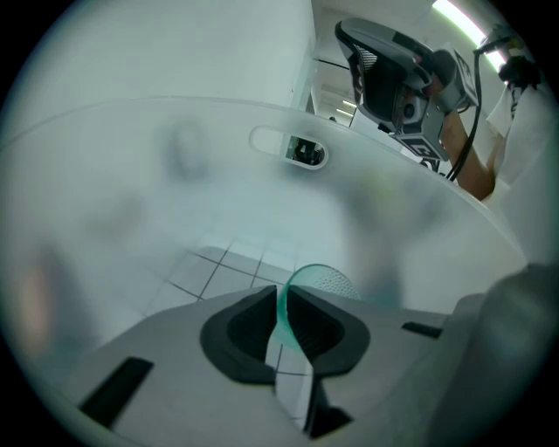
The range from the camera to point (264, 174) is 15 cm.
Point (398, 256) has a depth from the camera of 17 cm.
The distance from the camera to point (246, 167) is 15 cm.
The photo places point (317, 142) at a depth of 12 cm.
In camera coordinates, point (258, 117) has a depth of 11 cm.
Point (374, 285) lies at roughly 22 cm from the camera.
